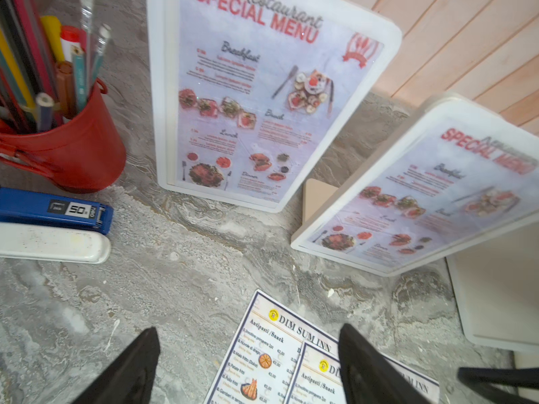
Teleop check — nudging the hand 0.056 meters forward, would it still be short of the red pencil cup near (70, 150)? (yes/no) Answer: yes
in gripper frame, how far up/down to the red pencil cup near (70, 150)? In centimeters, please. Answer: 3.9 centimeters up
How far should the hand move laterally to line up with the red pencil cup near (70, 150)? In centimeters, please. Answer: 15.5 centimeters left
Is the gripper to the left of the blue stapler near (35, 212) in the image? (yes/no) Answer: no
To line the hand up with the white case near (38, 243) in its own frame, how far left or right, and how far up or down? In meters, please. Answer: 0.197 meters left; 0.037 meters down
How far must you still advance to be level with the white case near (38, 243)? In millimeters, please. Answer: 114 millimeters
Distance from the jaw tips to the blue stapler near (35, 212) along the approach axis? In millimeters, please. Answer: 128 millimeters
